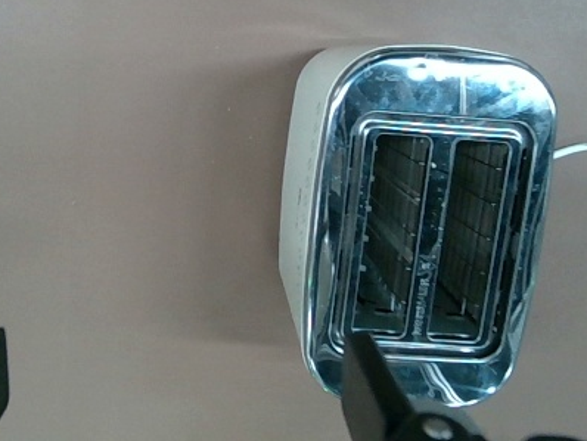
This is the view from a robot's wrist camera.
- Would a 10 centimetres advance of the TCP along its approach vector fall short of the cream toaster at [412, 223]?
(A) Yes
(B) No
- A
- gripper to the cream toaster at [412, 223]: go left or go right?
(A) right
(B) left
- A
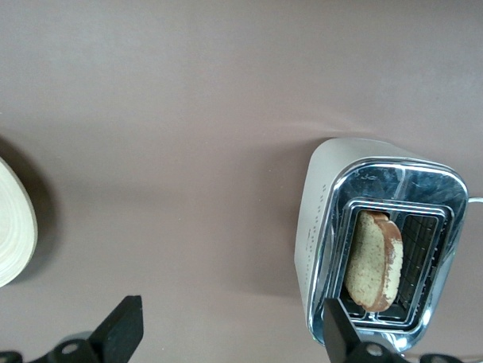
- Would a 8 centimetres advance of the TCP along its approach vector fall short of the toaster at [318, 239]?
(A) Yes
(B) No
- A
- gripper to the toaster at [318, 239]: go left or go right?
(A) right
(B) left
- A
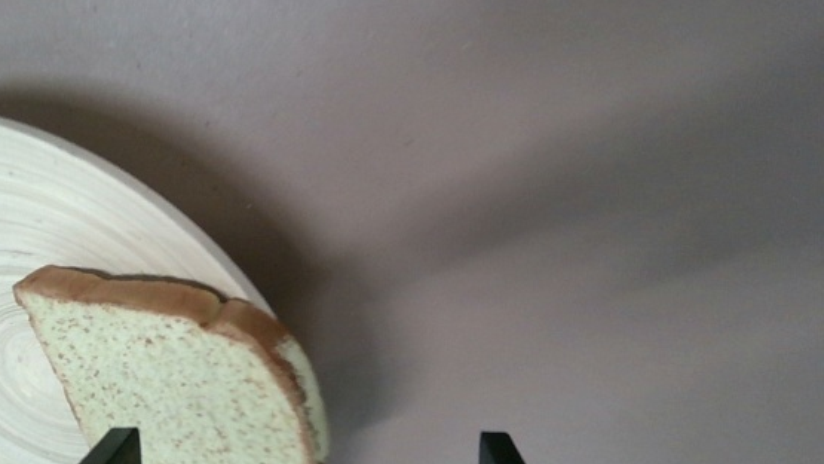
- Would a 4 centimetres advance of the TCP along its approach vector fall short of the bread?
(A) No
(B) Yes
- B
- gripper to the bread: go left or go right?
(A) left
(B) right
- A
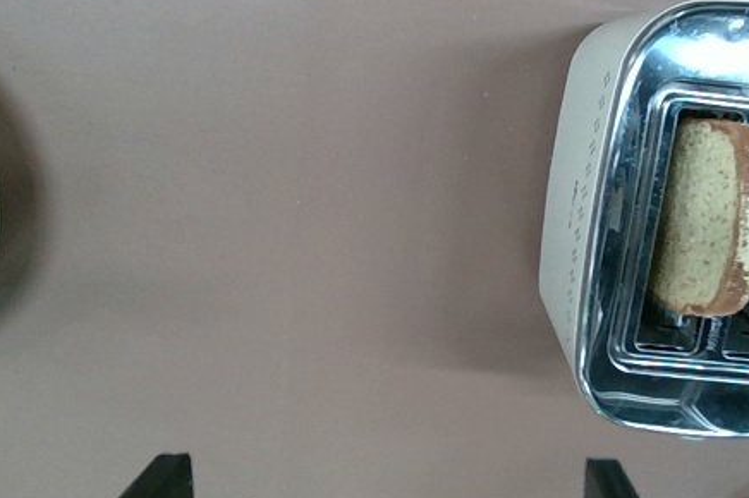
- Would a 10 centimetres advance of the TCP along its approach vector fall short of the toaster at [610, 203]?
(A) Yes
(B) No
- A
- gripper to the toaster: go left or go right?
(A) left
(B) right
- B
